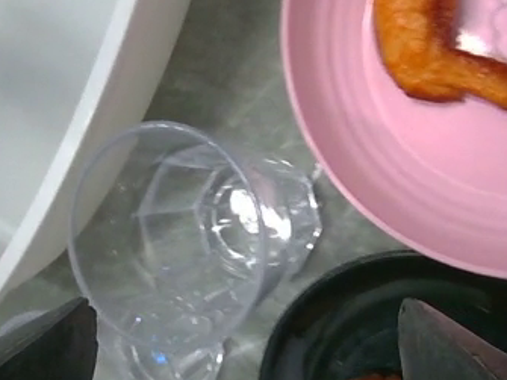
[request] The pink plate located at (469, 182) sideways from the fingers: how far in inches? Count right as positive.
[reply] 3.5
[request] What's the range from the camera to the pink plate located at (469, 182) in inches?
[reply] 9.8
